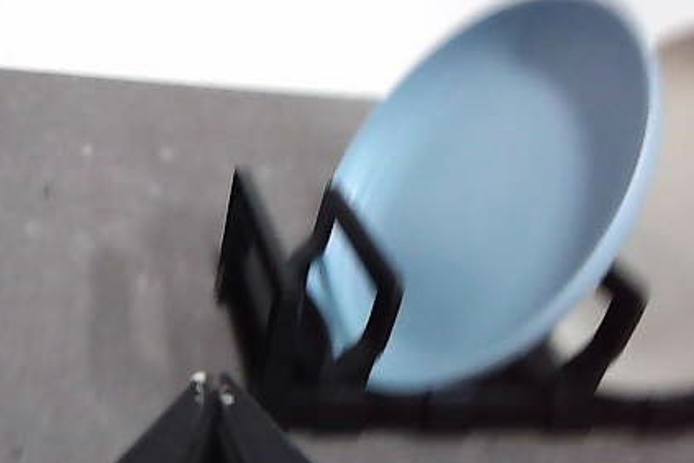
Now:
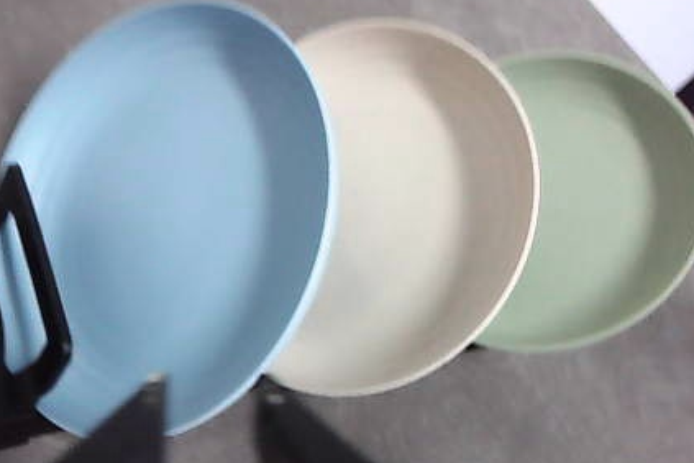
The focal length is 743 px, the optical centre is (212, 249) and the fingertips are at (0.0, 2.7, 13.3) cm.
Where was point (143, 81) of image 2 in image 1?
[455, 102]
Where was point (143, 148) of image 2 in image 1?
[455, 164]
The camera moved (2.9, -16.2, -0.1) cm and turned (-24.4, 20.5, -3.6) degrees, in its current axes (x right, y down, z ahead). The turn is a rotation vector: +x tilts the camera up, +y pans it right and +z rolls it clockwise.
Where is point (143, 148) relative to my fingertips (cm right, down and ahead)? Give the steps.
Match in image 1: (455, 164)
Lens distortion: small
Corrected for the turn = (455, 164) rotated by (24.4, -20.5, 3.6) degrees = (208, -174)
Shift in y = -174 - 148 = -322 px
Pixels from centre = -174 - 249 = -423 px
Depth = (focal length * move down - pixels from centre * move ahead) / shift = (743 * (-16.2) - (-423) * (-0.1)) / (-322) = (-12036.6 - 42.3) / (-322) = -12078.9 / (-322) = 37.5 cm
Right of the camera = (x - centre x) * depth / focal length = (143 - 212) * 37.5 / 743 = -3.5 cm
Down from the camera = (y - centre y) * depth / focal length = (148 - 249) * 37.5 / 743 = -5.1 cm
From the fingertips = (right, down, depth) - fingertips = (-3.5, -5.1, 37.5) - (0.0, 2.7, 13.3) = (-3.5, -7.8, 24.2) cm
Between the fingers? no
